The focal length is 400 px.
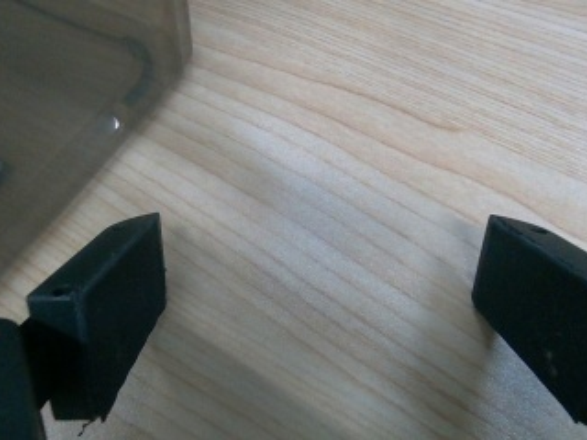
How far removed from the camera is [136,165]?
4.70 inches

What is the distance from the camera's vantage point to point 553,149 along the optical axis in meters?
0.13

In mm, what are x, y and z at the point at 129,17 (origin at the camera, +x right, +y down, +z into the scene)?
(-64, -79, 151)

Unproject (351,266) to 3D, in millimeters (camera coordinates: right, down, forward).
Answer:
(15, 12, 106)

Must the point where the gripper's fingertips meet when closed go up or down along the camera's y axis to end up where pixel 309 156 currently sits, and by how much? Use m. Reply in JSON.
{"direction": "up", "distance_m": 0.028}

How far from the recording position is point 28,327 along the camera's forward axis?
2.34 inches

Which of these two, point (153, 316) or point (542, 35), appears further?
point (542, 35)

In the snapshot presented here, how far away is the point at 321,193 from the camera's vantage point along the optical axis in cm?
11.7

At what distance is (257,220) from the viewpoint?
0.11 meters

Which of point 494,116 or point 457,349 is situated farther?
point 494,116

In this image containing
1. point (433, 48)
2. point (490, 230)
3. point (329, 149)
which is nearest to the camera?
point (490, 230)

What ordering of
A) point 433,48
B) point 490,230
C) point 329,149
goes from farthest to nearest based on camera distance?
point 433,48
point 329,149
point 490,230

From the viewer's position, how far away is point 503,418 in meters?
0.09

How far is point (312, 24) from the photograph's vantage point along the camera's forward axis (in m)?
0.15

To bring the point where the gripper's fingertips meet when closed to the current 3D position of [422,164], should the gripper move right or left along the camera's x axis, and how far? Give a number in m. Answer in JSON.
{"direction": "right", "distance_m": 0.034}

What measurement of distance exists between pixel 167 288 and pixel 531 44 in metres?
0.15

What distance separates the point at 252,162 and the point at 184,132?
0.082ft

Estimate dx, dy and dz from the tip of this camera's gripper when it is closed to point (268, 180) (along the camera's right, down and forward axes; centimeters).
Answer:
(-1.2, -2.0, 0.5)

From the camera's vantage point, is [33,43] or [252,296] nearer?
[252,296]

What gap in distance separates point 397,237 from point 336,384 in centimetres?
4.2

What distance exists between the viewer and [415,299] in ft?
0.34

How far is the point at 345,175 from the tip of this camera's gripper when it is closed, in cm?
2.5

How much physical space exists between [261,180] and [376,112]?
0.05m

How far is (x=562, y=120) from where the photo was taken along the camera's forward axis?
13.2cm

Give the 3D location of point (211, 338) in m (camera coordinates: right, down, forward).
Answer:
(-0.020, 0.029, 0.097)

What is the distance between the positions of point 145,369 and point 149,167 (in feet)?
0.19

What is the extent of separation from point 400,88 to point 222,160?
6.6 cm
